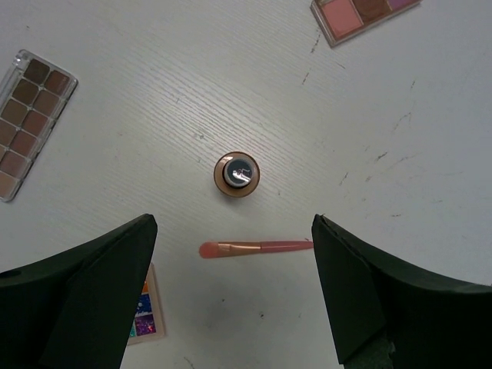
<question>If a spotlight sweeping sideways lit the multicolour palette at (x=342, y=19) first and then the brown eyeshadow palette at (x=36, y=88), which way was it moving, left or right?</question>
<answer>Left</answer>
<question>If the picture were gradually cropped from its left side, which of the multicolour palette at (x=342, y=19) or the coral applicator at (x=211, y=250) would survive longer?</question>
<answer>The multicolour palette</answer>
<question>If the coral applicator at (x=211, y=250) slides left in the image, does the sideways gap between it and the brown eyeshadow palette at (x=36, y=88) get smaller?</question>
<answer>Yes</answer>
